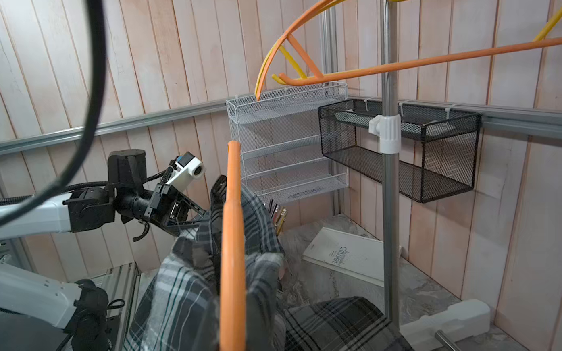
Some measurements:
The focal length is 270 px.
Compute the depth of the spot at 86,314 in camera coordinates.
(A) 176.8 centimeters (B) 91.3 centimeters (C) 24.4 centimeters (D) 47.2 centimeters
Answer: D
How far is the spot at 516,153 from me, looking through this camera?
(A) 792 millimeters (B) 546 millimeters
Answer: B
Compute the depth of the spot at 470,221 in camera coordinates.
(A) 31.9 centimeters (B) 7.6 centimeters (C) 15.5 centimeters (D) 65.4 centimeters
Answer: D
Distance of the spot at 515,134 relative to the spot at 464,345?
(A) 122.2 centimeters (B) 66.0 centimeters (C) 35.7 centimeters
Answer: C
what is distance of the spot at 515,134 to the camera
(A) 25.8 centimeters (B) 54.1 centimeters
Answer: B
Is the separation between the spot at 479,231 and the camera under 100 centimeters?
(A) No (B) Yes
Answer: B
